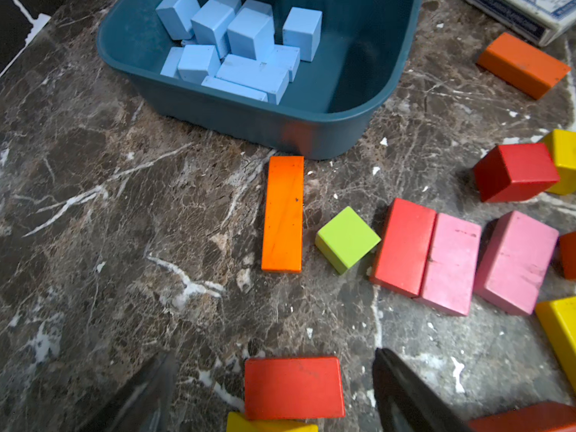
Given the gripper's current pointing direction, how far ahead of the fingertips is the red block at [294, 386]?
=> 3.3 cm
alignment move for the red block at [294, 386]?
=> 1.6 cm right and 7.0 cm down
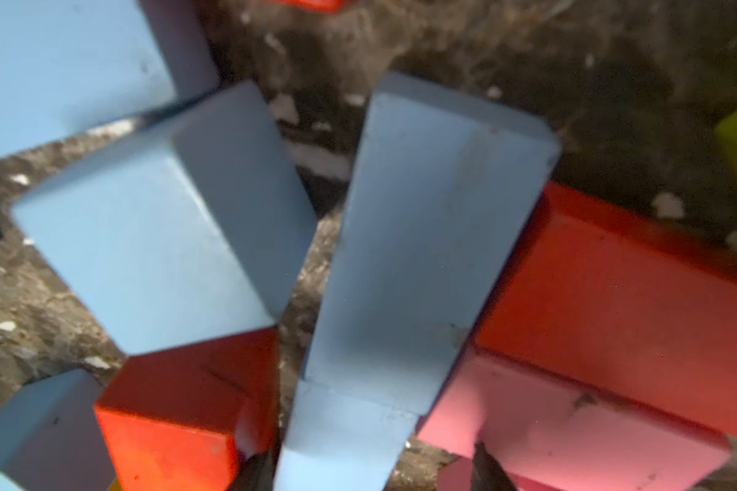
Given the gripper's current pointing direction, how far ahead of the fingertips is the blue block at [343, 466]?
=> 0.8 cm
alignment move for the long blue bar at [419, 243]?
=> 0.8 cm right and 5.6 cm up
